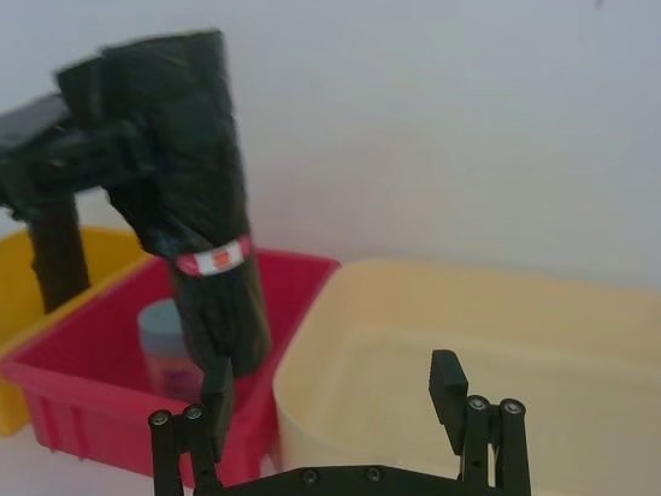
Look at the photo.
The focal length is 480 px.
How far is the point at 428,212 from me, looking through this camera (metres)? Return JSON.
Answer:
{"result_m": 0.518}
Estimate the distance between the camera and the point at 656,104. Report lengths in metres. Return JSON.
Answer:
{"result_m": 0.445}
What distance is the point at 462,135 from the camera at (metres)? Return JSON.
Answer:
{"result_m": 0.484}
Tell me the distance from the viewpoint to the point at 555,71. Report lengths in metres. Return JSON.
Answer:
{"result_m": 0.451}
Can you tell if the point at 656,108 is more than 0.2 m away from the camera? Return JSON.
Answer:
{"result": true}
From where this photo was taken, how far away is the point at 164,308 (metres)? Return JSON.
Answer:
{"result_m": 0.342}
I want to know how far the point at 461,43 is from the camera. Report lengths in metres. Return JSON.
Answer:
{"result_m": 0.458}
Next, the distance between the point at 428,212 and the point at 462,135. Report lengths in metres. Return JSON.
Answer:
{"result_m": 0.086}
